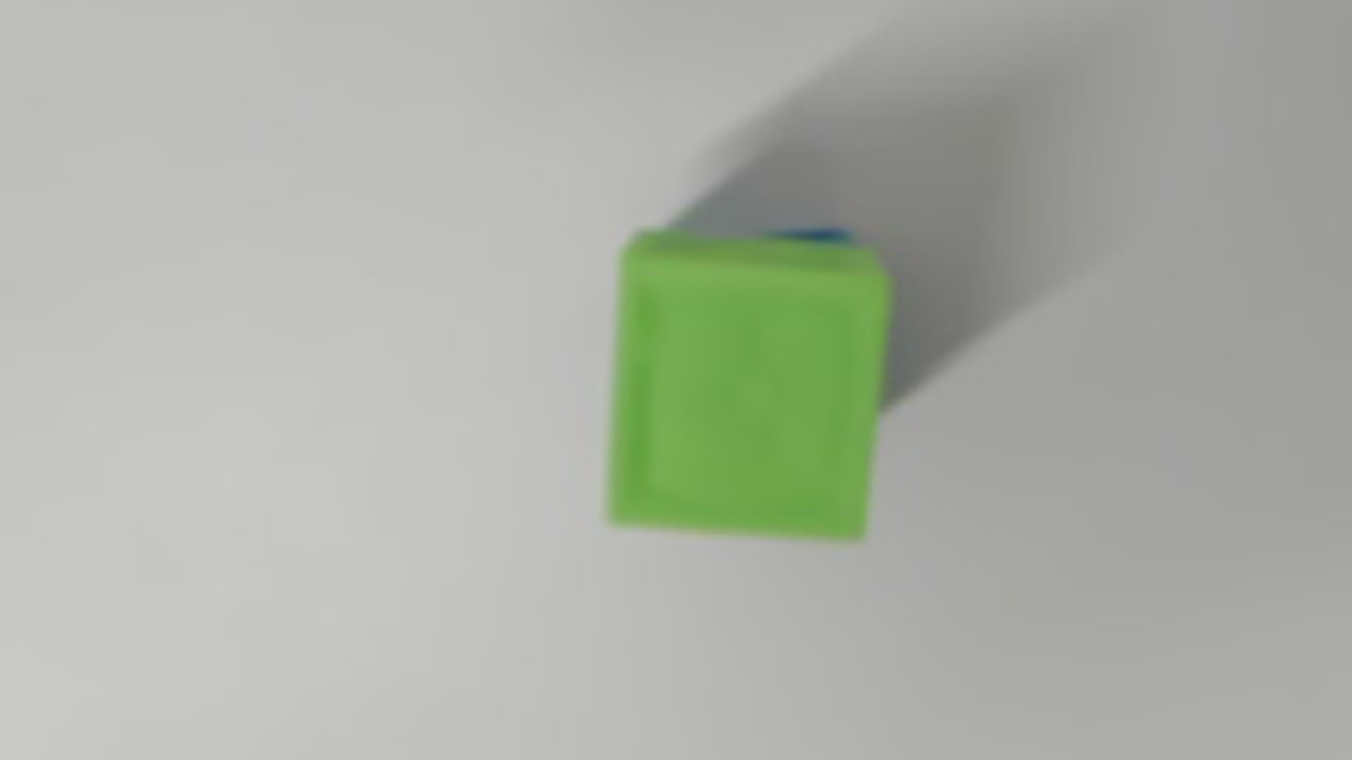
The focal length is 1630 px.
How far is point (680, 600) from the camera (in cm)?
44.4
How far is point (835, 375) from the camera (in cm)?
32.4
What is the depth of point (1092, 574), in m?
0.442
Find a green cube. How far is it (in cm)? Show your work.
Pixel: (751, 336)
Endpoints: (619, 377), (879, 392)
Apparent size = √((879 - 619)² + (392 - 377)²) = 260 px
Real size ≈ 5.2 cm
Depth = focal length · real size / apparent size = 1630 · 5.2 / 260 = 32.6 cm
